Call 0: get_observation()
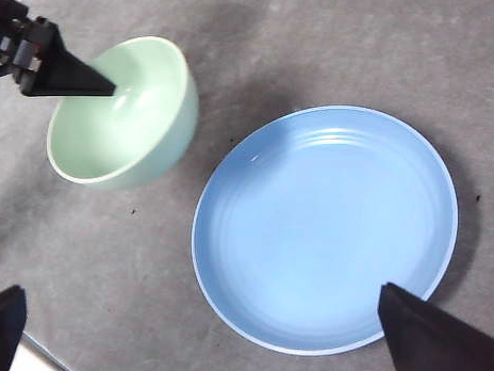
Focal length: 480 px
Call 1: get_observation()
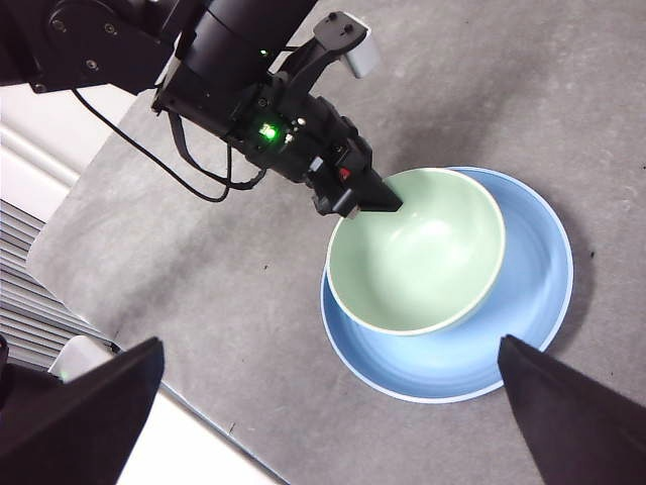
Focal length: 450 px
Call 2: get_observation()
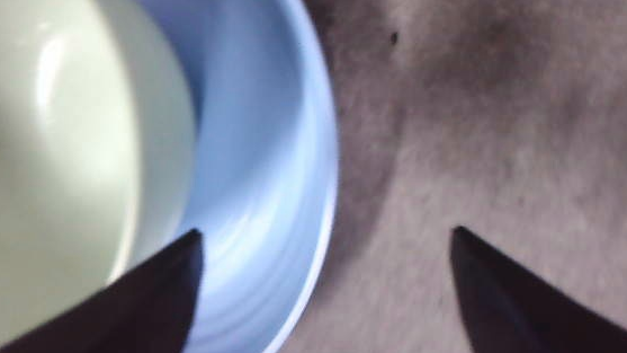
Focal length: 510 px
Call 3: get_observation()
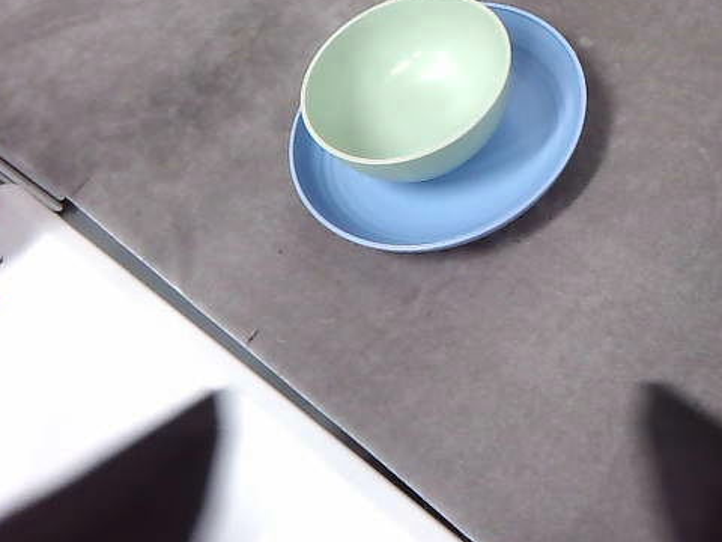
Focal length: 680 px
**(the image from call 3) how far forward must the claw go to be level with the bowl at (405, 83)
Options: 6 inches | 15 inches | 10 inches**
15 inches

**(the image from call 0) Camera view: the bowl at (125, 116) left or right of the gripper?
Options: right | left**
left

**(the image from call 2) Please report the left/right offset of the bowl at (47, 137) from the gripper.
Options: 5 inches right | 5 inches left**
5 inches left

